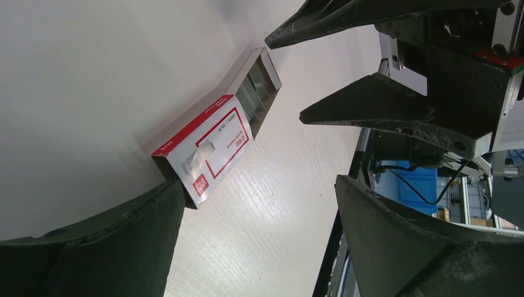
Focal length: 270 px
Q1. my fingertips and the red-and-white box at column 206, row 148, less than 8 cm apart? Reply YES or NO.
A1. YES

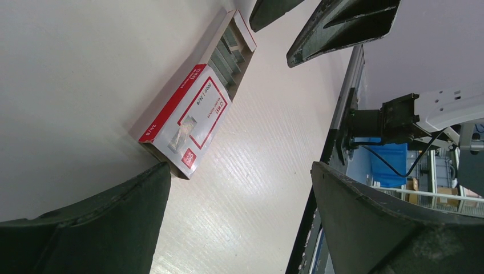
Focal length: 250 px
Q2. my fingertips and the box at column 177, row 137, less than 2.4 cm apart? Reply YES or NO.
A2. NO

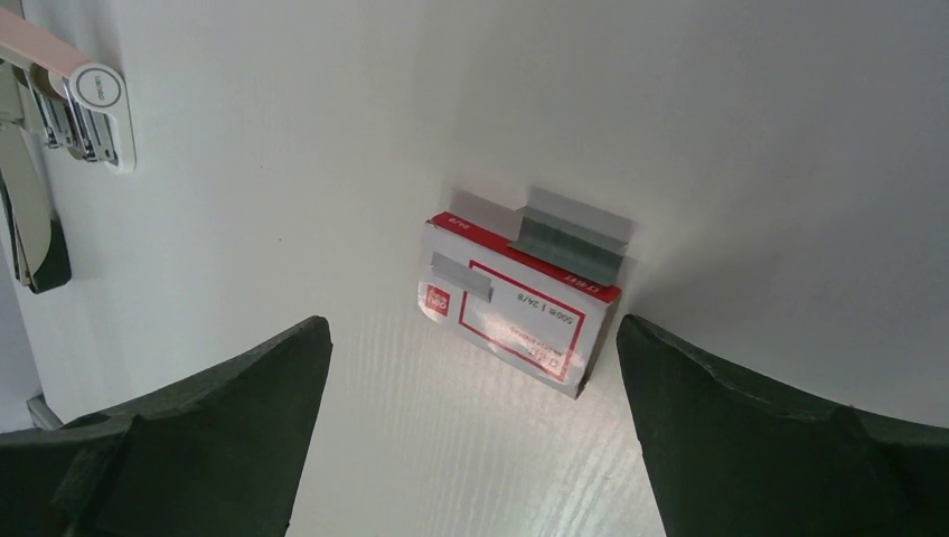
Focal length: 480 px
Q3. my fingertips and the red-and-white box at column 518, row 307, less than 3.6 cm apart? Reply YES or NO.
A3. YES

